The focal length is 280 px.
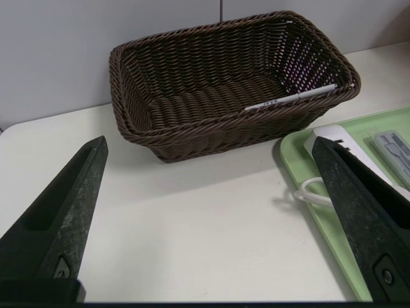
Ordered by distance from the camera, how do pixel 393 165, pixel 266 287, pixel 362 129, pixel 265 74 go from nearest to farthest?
pixel 266 287 < pixel 393 165 < pixel 362 129 < pixel 265 74

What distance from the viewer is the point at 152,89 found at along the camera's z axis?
453 millimetres

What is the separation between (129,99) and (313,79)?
263 mm

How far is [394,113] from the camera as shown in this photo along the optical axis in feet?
1.40

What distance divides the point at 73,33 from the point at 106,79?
8.7cm

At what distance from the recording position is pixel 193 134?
303 mm

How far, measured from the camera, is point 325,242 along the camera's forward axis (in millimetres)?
322

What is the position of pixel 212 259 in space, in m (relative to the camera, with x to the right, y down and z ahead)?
(0.007, 0.119, 0.313)

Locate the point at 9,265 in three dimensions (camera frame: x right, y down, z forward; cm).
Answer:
(-4.5, 2.6, 6.0)

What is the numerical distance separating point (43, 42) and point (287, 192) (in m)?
0.39

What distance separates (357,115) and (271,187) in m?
0.19

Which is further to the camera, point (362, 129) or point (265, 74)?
point (265, 74)

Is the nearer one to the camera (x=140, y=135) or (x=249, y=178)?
(x=140, y=135)

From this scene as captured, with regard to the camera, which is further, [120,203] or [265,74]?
[265,74]

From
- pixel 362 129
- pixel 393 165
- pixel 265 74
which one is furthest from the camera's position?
pixel 265 74

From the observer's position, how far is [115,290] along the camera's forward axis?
297 mm

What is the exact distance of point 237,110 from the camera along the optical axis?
0.44 metres

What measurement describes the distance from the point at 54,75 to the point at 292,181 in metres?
0.39

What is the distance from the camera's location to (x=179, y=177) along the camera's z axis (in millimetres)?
380

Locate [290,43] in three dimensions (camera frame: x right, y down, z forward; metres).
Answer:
(0.133, -0.174, 0.440)

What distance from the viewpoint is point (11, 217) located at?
35.3cm

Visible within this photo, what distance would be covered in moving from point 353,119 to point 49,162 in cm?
46.0

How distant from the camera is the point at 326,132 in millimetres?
368
